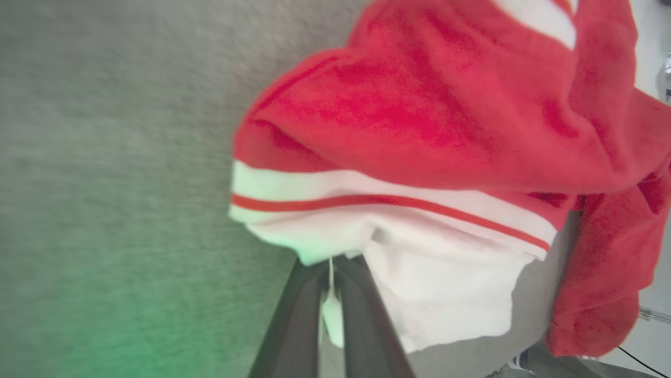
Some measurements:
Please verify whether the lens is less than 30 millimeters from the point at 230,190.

no

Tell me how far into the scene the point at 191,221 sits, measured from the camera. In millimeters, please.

64 millimeters

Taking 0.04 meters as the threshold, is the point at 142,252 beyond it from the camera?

yes

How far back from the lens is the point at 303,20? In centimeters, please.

6.5 centimeters

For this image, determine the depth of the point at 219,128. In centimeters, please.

6.2 centimeters

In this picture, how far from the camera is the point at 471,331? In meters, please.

0.141 meters

